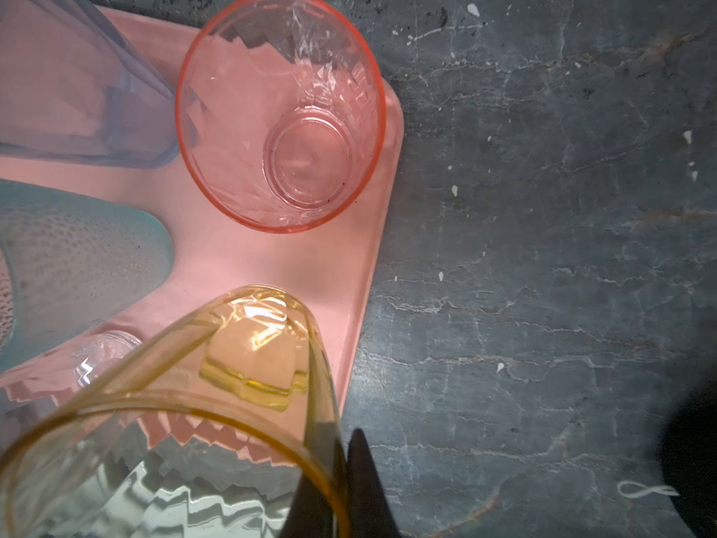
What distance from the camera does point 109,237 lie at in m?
0.148

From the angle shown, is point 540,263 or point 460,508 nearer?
point 540,263

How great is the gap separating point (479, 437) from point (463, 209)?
0.165 meters

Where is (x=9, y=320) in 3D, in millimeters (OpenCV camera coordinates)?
(-126, 17, 101)

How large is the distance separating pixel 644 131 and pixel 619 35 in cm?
5.9

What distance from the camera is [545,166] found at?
0.695 ft

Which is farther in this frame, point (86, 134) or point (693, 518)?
point (693, 518)

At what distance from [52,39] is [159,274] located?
0.129m

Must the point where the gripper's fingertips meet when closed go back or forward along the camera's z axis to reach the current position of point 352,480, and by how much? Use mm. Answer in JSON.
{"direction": "back", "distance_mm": 24}

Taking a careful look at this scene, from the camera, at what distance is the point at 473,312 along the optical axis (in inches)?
8.88

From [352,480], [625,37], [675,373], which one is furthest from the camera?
[675,373]

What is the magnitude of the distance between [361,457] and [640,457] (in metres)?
0.285

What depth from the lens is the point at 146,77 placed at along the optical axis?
0.517ft

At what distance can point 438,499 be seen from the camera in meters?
0.248

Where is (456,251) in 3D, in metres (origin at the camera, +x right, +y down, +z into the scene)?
(0.069, -0.012, 0.219)

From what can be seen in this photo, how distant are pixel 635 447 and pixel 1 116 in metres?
0.402

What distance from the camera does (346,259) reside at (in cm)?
21.5

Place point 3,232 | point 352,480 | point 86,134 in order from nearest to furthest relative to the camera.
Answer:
point 352,480, point 3,232, point 86,134

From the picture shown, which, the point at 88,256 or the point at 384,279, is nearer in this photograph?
the point at 88,256

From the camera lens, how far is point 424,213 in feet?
0.706

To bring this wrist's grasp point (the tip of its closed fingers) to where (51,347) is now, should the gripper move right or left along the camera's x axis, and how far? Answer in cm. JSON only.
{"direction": "left", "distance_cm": 13.0}

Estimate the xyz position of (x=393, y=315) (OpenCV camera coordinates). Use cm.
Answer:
(2.5, 3.3, 22.5)

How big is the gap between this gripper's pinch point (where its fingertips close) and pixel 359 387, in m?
0.144

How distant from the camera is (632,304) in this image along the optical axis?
0.742 feet

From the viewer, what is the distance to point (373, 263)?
0.678ft

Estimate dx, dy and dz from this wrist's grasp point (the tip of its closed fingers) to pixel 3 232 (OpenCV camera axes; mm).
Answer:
(-118, -63, 5)

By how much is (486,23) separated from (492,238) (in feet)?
0.426
